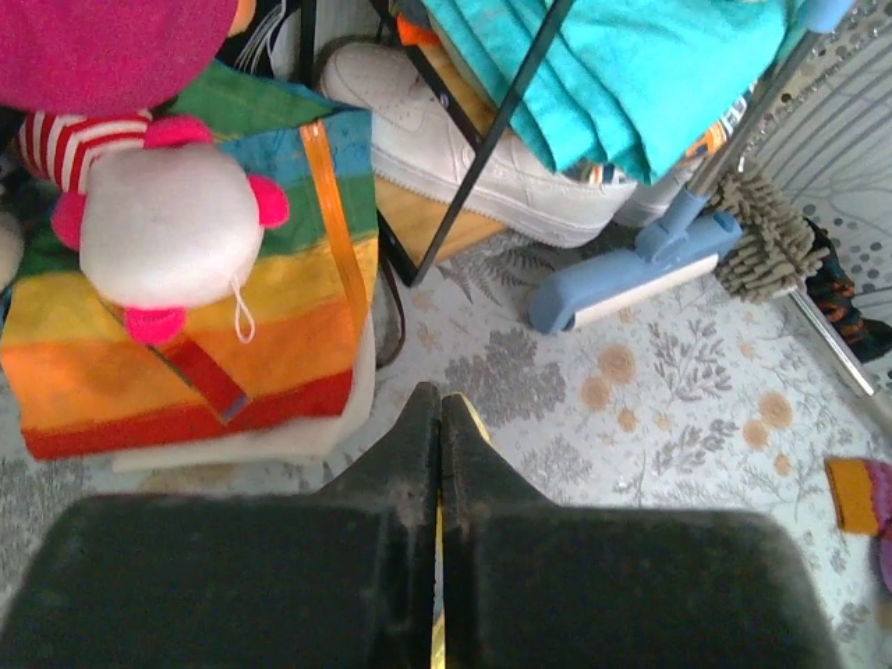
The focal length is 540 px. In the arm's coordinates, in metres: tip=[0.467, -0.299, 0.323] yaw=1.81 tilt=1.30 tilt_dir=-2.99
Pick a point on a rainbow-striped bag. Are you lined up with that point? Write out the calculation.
Rainbow-striped bag: at (94, 390)
Going straight down, the gripper lands at: (331, 503)
Offset right in the image ≈ -0.166 m
Offset up in the image ≈ 0.058 m
Image right, in the arm's axes = (cos(yaw), sin(yaw)) = (cos(1.81), sin(1.81)) = (-0.237, 0.972)
Image up, in the arm's axes = (-sin(yaw), cos(yaw)) = (-0.972, -0.237)
Move = offset right × image right + offset up × image up = -0.166 × (-0.237, 0.972) + 0.058 × (-0.972, -0.237) = (-0.017, -0.175) m
Target = tip + move = (0.467, -0.299) + (-0.017, -0.175) = (0.450, -0.474) m
Length of the move = √((-0.017)² + (-0.175)²) = 0.176 m
Lined up (within 0.02 m)? 0.176 ≥ 0.02, so no
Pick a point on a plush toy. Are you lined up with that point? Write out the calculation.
Plush toy: at (165, 219)
Going straight down, the gripper lands at: (331, 503)
Offset right in the image ≈ -0.131 m
Offset up in the image ≈ 0.154 m
Image right, in the arm's axes = (cos(yaw), sin(yaw)) = (cos(1.81), sin(1.81)) = (-0.237, 0.972)
Image up, in the arm's axes = (-sin(yaw), cos(yaw)) = (-0.972, -0.237)
Move = offset right × image right + offset up × image up = -0.131 × (-0.237, 0.972) + 0.154 × (-0.972, -0.237) = (-0.119, -0.164) m
Target = tip + move = (0.467, -0.299) + (-0.119, -0.164) = (0.348, -0.463) m
Length of the move = √((-0.119)² + (-0.164)²) = 0.203 m
Lined up (within 0.02 m)? 0.203 ≥ 0.02, so no
